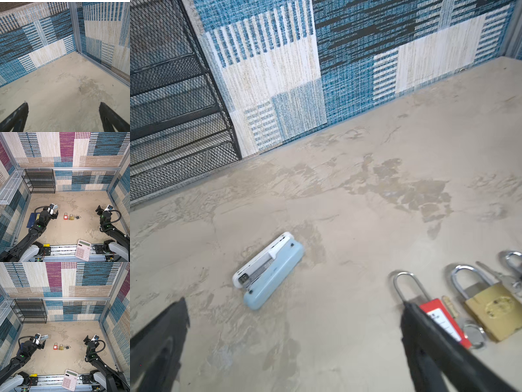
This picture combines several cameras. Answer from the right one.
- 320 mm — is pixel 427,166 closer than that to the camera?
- no
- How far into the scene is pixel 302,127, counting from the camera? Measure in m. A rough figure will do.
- 0.57 m
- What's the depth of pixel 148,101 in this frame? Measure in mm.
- 375 mm
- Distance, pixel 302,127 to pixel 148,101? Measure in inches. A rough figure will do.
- 13 in
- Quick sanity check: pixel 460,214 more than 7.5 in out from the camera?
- yes
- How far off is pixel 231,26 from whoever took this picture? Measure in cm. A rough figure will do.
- 38 cm
